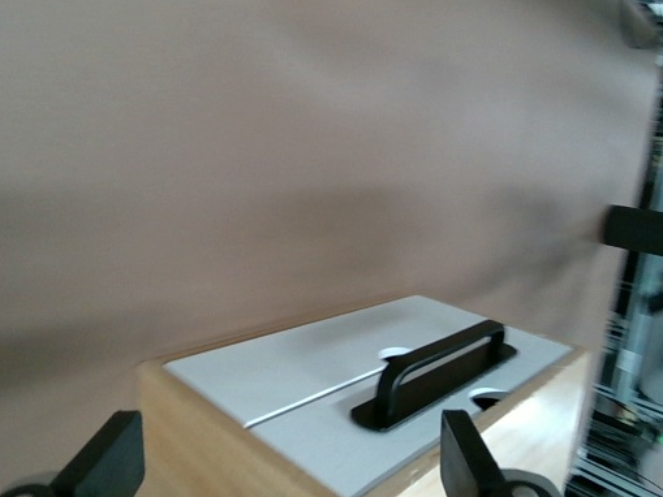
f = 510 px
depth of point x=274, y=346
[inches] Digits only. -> 16.7
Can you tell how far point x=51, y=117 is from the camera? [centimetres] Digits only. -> 28.5
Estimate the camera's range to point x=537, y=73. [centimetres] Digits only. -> 74.5
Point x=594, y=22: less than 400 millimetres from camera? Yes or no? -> no
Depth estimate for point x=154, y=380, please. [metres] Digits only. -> 0.353
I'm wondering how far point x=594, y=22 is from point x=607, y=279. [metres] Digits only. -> 0.715
